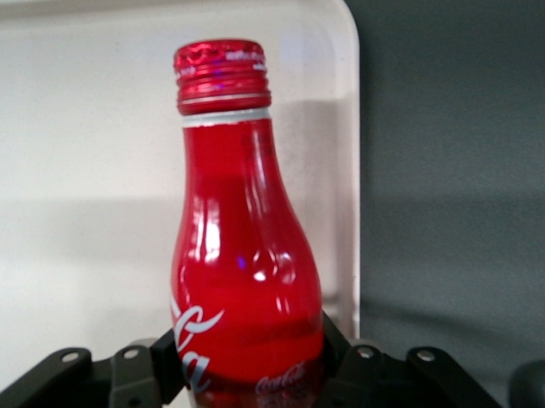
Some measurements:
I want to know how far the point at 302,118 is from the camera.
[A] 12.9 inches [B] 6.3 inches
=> B
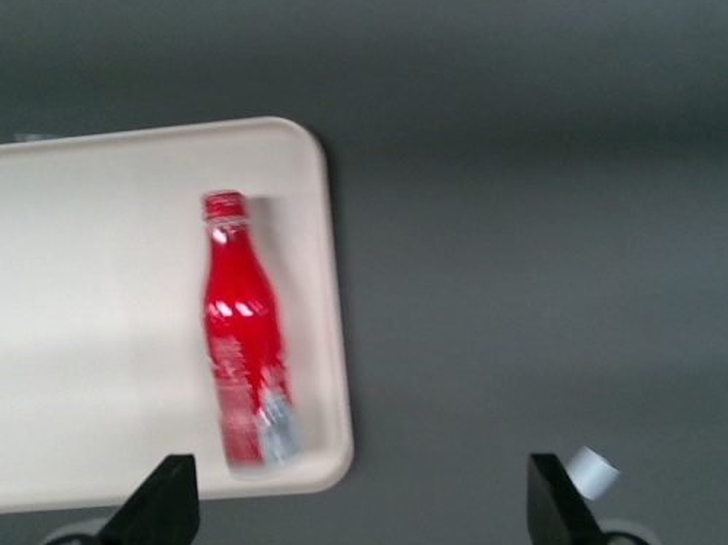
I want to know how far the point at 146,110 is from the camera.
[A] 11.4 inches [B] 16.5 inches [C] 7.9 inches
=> B
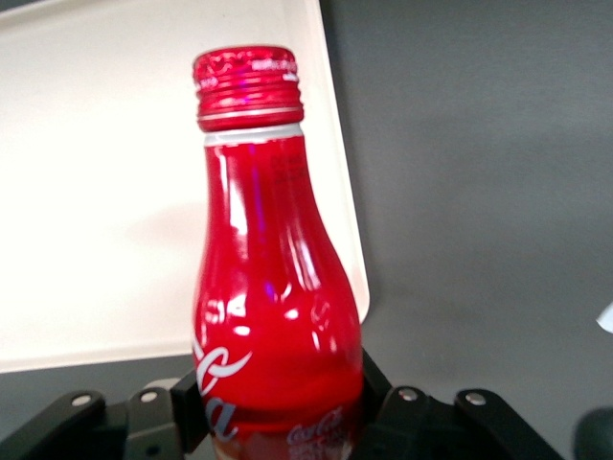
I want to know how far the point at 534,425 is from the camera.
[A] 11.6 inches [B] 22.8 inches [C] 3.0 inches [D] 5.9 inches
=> A
